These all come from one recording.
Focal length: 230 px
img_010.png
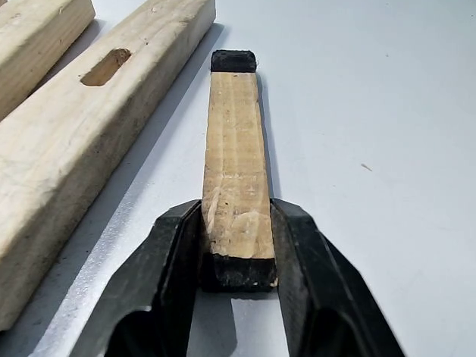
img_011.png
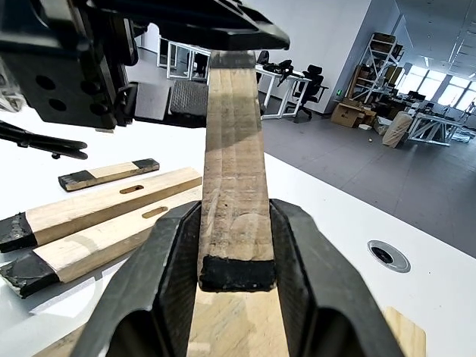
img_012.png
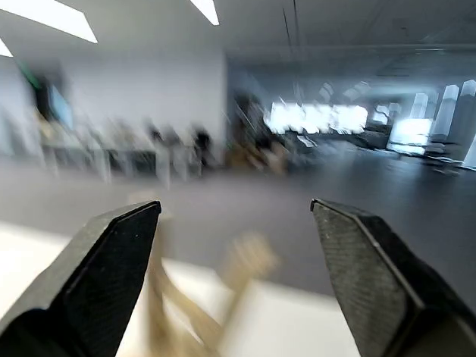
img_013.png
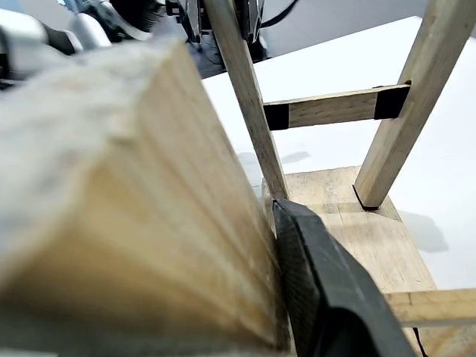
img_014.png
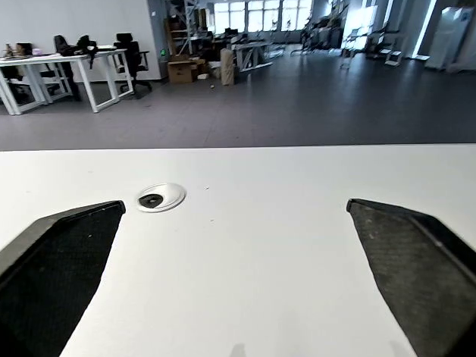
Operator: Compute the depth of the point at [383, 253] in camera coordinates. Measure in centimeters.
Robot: 7.5 centimeters
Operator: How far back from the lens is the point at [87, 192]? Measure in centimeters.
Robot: 29.3 centimeters
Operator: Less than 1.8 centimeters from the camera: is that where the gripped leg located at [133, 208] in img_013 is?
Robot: no
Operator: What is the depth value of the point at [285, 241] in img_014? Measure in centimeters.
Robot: 21.7 centimeters
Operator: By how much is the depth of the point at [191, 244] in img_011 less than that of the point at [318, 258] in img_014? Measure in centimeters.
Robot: 12.0 centimeters
